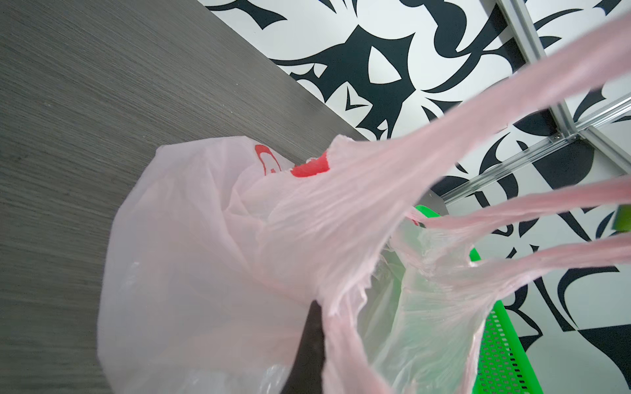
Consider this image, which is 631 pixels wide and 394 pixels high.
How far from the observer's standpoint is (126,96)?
25.7 cm

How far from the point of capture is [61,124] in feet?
0.669

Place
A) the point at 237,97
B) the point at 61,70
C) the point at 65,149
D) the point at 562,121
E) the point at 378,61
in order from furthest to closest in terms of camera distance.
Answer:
1. the point at 562,121
2. the point at 378,61
3. the point at 237,97
4. the point at 61,70
5. the point at 65,149

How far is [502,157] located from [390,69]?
582 mm

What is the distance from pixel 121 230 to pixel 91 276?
37 mm

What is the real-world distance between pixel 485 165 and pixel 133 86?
1053mm

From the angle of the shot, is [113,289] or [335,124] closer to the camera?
[113,289]

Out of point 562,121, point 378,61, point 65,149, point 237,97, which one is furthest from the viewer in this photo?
point 562,121

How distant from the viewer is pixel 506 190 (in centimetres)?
81.9

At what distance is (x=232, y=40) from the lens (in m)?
0.460

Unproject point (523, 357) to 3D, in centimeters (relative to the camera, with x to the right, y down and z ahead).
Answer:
(36.1, 28.1, 39.3)

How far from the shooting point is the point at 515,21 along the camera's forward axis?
48.7cm

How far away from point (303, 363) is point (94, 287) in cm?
20.2

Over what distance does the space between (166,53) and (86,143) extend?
191mm

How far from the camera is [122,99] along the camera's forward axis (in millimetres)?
252

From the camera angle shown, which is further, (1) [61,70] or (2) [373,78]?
(2) [373,78]

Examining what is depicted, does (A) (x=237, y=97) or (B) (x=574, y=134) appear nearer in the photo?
(A) (x=237, y=97)

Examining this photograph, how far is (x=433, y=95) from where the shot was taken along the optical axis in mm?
654

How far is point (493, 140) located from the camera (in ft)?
2.536

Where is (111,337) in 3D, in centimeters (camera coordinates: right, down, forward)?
(-15.4, 10.2, 16.2)

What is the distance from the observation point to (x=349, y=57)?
559mm

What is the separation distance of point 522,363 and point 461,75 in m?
0.627

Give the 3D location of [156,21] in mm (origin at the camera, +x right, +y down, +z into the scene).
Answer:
(-258, -248, 345)
